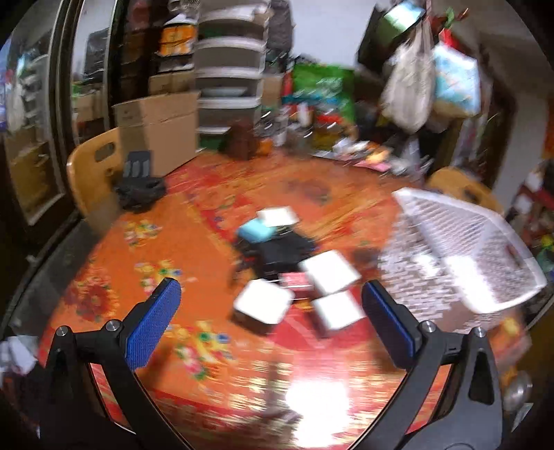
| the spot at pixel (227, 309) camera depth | 24 cm |
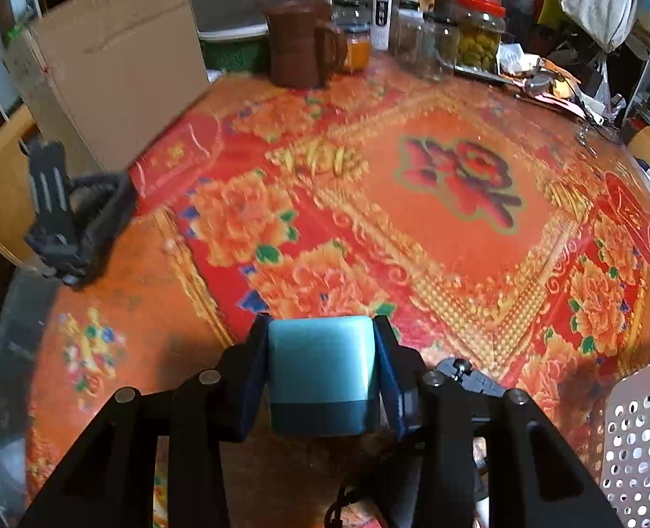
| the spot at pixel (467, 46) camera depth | 34 cm |
